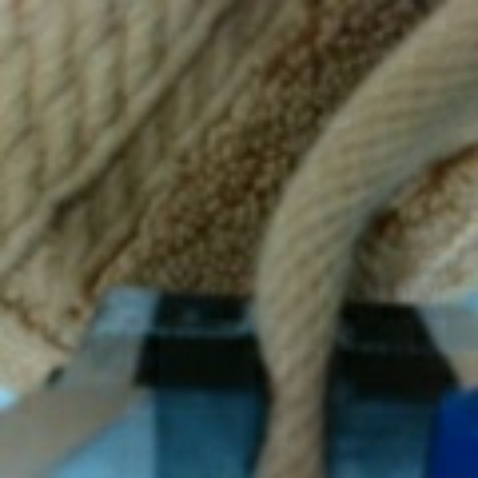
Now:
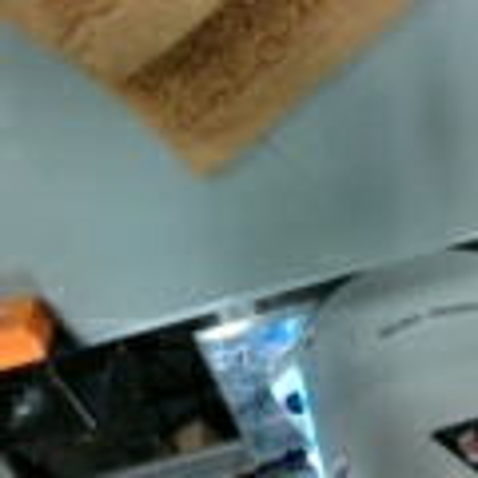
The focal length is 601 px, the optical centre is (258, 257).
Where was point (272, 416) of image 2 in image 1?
out of view
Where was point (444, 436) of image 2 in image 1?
out of view
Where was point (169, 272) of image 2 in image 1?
out of view
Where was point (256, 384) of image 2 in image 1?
out of view
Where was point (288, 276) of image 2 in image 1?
out of view
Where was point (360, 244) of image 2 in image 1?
out of view
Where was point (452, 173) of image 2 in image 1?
out of view
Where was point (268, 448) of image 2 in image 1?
out of view
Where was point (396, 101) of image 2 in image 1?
out of view
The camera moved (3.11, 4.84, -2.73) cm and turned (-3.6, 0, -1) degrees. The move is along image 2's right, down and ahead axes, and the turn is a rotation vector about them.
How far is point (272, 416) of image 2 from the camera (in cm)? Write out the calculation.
Same point in image 1: out of view, so can't triangulate
Estimated depth ≈ 38.0 cm
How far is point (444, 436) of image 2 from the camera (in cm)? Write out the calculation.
Same point in image 1: out of view, so can't triangulate
Estimated depth ≈ 25.7 cm
